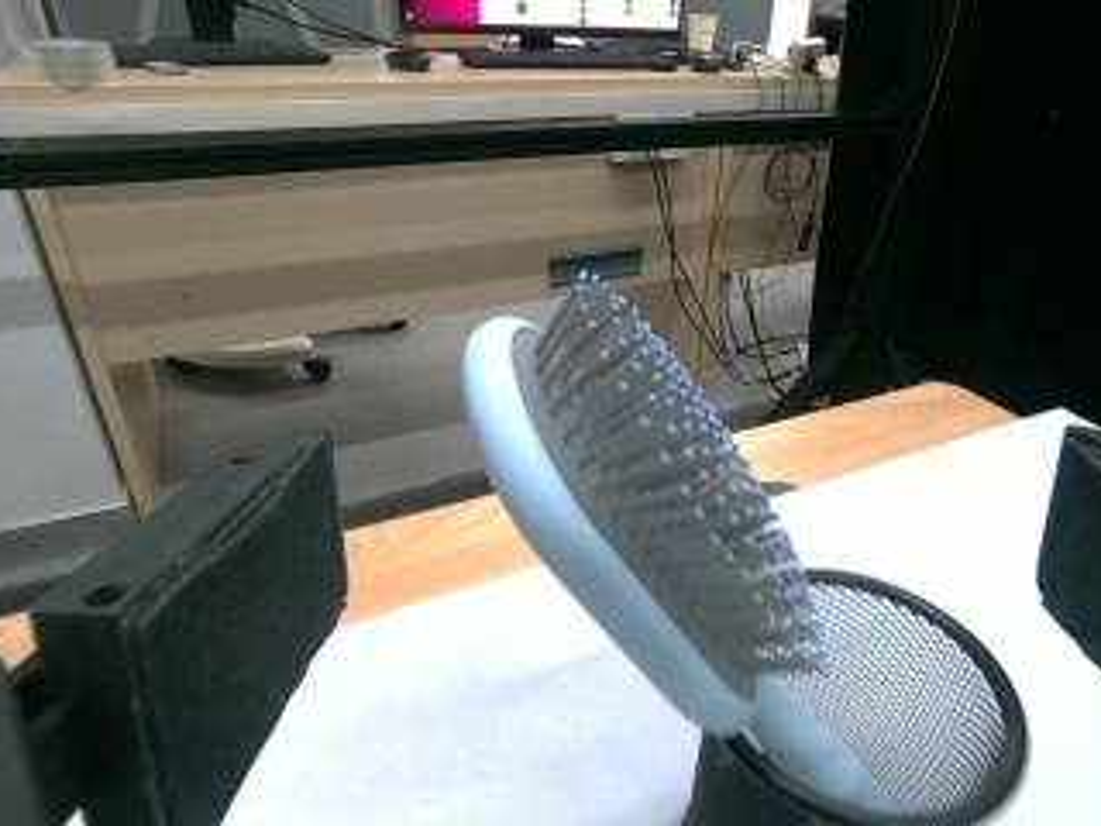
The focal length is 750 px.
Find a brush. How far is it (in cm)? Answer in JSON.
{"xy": [627, 486], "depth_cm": 14.7}
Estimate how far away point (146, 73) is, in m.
1.124
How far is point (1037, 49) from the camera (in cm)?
124.4
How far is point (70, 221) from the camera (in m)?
1.090
